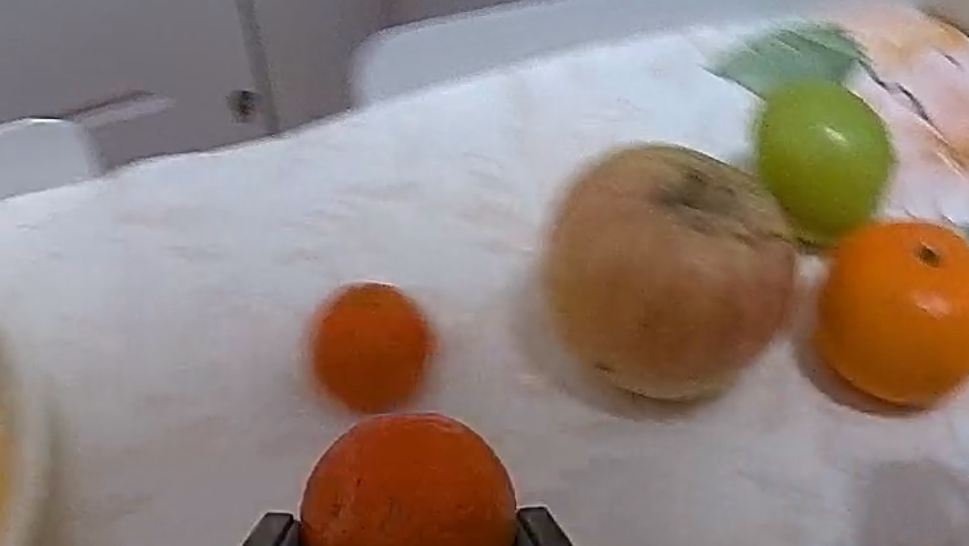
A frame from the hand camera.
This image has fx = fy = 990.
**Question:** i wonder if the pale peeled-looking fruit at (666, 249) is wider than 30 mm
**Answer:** Yes.

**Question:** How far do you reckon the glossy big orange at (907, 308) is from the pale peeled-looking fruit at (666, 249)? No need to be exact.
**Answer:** 8 cm.

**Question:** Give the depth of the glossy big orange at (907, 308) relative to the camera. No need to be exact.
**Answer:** 25 cm.

